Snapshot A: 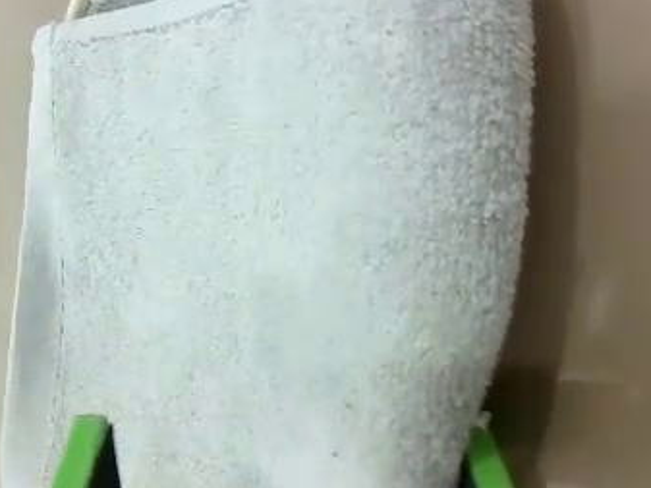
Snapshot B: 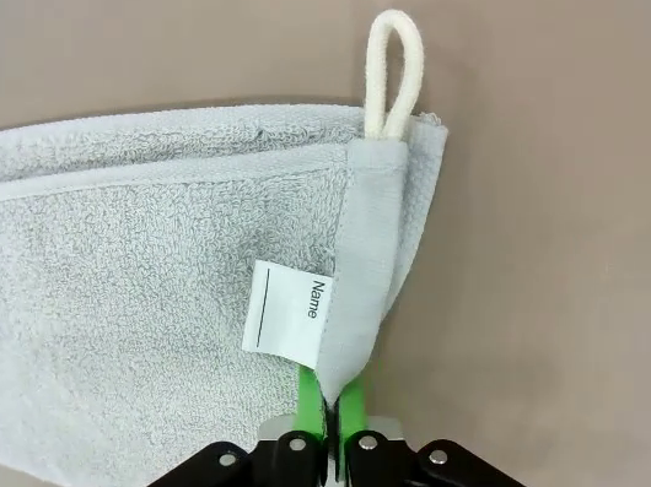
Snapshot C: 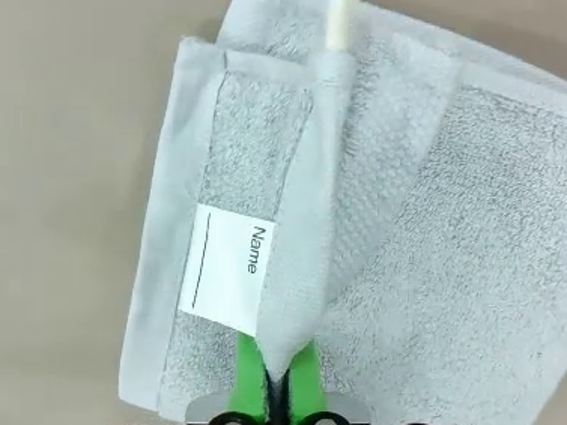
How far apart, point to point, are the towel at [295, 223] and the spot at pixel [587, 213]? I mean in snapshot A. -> about 5.6cm
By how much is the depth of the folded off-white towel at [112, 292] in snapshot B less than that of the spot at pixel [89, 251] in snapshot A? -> 4.0cm
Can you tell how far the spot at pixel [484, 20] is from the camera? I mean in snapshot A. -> about 11.1cm
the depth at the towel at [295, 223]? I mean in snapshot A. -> about 13.6cm
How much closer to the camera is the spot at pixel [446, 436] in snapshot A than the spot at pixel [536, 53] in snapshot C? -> 4.7cm
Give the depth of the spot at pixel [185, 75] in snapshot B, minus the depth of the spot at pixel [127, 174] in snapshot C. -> -8.0cm
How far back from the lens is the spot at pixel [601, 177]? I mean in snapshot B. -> about 12.3cm
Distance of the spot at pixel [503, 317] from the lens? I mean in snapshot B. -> about 14.3cm
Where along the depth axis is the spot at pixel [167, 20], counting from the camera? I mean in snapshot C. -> about 18.4cm
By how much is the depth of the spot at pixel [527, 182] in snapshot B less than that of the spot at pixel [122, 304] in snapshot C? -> 10.4cm
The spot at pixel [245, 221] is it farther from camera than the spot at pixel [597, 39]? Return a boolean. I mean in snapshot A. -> true
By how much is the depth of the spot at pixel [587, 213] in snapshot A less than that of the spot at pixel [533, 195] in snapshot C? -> 3.2cm
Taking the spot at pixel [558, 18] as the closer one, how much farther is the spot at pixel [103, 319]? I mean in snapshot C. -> about 7.2cm
